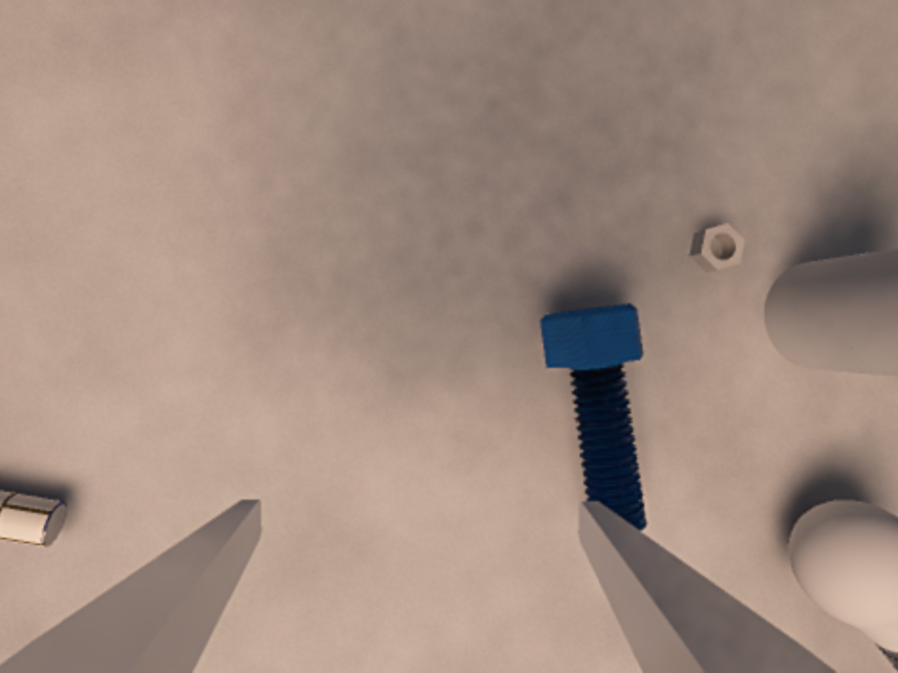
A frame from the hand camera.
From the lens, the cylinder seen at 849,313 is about 19.1 cm away.
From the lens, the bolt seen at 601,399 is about 19.9 cm away.
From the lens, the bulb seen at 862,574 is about 19.2 cm away.
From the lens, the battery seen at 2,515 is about 18.6 cm away.
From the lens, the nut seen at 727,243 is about 22.7 cm away.
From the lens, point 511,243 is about 22.2 cm away.
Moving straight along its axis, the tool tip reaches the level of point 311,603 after 6.0 cm.
